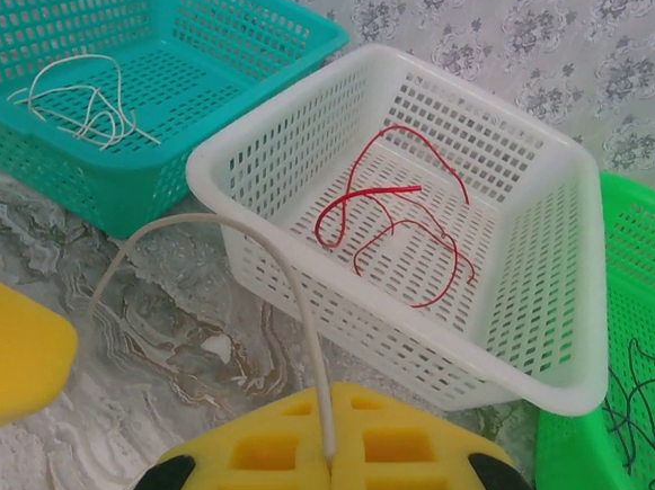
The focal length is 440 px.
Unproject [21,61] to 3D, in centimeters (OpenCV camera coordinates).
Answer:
(-28.0, -16.8, 39.6)

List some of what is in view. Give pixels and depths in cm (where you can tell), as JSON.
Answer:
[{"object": "green rectangular basket", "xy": [651, 252], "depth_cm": 46.0}, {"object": "grey marble-pattern tabletop", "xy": [201, 354], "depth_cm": 28.6}, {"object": "curled red wire", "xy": [374, 193]}, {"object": "white rectangular basket", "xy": [596, 286], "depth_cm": 28.5}, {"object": "teal rectangular basket", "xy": [99, 189], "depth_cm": 26.9}, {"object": "thin white cable", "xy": [318, 358]}]

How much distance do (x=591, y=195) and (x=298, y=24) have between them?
0.346m

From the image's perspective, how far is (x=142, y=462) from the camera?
235mm

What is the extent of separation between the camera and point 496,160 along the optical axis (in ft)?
1.579

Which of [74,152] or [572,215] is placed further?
[572,215]

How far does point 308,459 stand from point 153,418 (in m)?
0.222

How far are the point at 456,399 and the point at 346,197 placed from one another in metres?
0.211

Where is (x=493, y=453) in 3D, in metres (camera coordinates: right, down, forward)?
(0.024, 0.030, 0.064)

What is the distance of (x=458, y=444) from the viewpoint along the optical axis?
0.066 m

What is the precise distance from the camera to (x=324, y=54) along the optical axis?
0.410 metres

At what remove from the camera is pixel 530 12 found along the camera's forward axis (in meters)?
0.479

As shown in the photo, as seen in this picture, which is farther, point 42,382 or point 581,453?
point 581,453

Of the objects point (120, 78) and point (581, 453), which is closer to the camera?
point (581, 453)

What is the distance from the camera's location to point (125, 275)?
0.309m

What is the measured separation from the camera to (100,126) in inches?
15.77

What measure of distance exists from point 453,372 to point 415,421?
193mm

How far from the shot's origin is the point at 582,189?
393 millimetres
